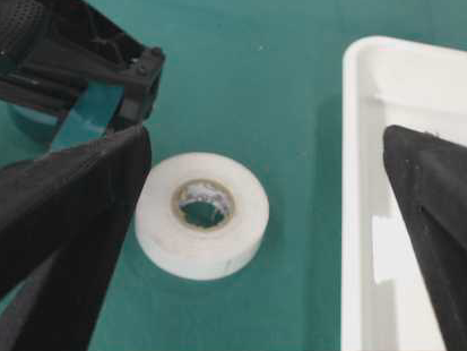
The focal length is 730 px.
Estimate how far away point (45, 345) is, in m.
0.115
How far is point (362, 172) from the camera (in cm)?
43.9
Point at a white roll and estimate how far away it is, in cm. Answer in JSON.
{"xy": [200, 253], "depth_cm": 39.0}
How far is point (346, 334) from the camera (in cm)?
35.2
